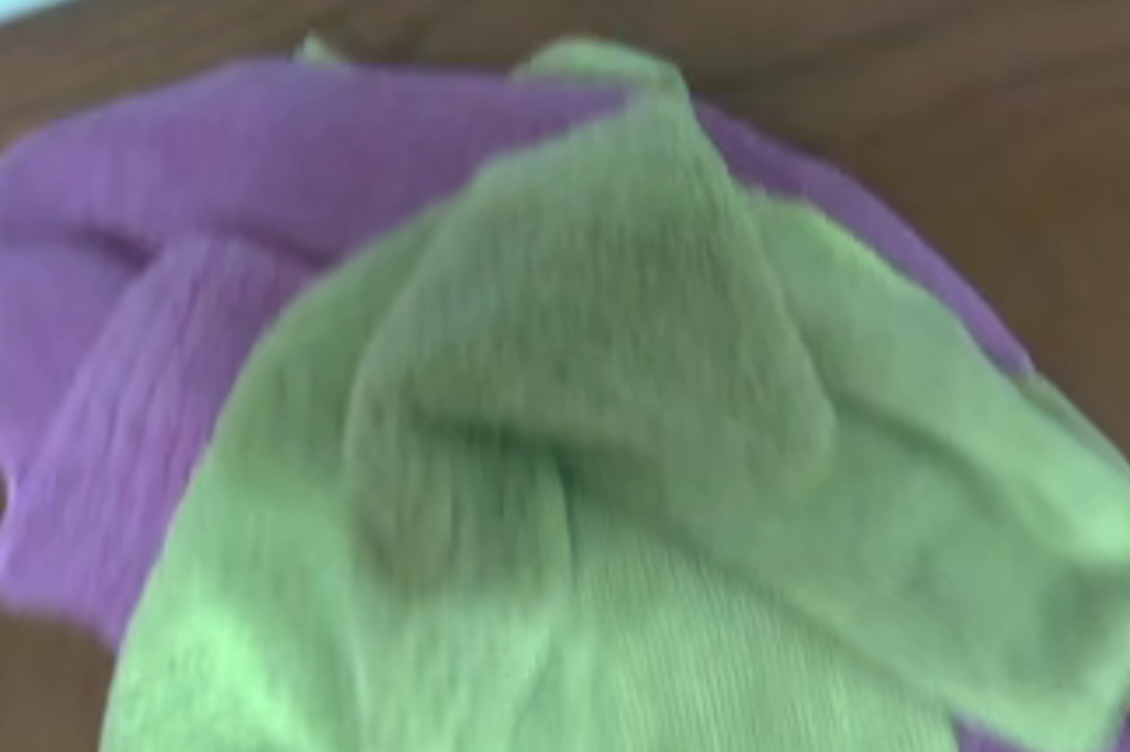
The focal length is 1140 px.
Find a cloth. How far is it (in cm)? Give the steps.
Location: (638, 522)
Edges: (120, 670), (1063, 405)
Size in the image = √((1063 - 120)² + (670 - 405)²) = 980 px
Real size ≈ 20.8 cm
Distance from the camera = focal length × real size / size in the image = 1140 × 20.8 / 980 = 24.2 cm
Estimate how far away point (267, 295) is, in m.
0.242
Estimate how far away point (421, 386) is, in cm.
20.2
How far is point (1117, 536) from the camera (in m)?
0.234
